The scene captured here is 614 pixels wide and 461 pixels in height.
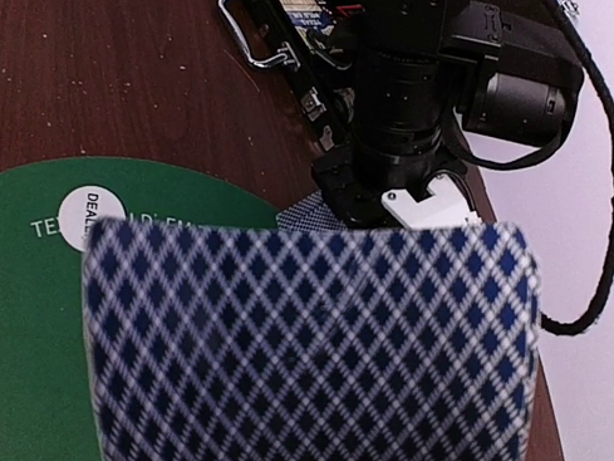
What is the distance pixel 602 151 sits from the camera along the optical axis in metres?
0.45

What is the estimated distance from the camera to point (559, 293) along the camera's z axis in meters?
0.51

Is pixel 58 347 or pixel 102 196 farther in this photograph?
pixel 102 196

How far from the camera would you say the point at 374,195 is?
286mm

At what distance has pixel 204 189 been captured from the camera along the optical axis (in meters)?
0.32

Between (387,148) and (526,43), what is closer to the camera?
(526,43)

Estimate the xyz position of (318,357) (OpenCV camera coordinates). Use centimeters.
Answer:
(0.1, 1.5, 4.9)

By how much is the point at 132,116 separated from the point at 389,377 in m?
0.31

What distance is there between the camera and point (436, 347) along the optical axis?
0.05 meters

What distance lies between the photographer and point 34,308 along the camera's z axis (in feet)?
0.73

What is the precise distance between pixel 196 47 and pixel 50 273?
0.24 m

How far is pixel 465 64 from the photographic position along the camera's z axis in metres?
0.20

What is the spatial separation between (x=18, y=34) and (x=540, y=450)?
743 mm

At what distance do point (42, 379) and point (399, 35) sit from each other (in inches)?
10.77

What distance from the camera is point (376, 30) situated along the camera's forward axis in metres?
0.18

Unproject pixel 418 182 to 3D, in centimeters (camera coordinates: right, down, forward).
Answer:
(7.5, -3.2, 27.8)

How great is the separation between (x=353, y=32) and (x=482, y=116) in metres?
0.08

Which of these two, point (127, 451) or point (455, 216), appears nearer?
point (127, 451)

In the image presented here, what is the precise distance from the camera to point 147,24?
0.34 meters

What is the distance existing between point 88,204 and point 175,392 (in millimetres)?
257

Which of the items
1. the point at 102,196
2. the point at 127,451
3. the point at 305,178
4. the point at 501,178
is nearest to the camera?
the point at 127,451

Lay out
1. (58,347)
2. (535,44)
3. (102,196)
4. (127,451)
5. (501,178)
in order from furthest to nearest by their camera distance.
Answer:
(501,178) > (102,196) > (58,347) > (535,44) > (127,451)

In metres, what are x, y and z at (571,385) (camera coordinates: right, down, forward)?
(0.375, 0.220, 0.497)
